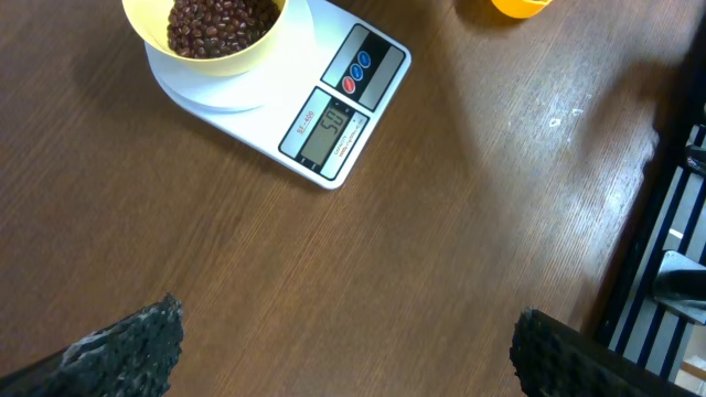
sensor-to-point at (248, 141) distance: 30.3 centimeters
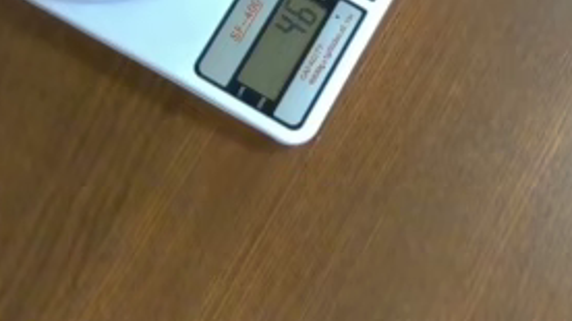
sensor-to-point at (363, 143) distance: 32.3 centimeters
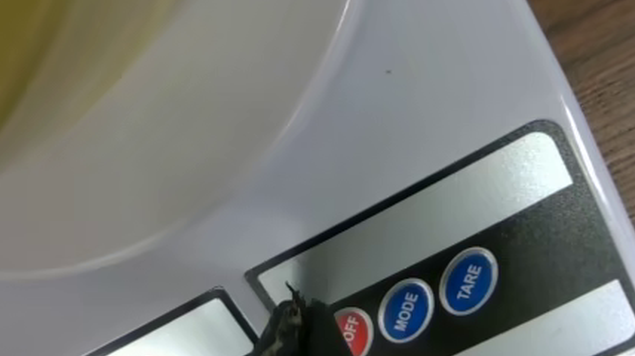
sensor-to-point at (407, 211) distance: 9.6 centimeters
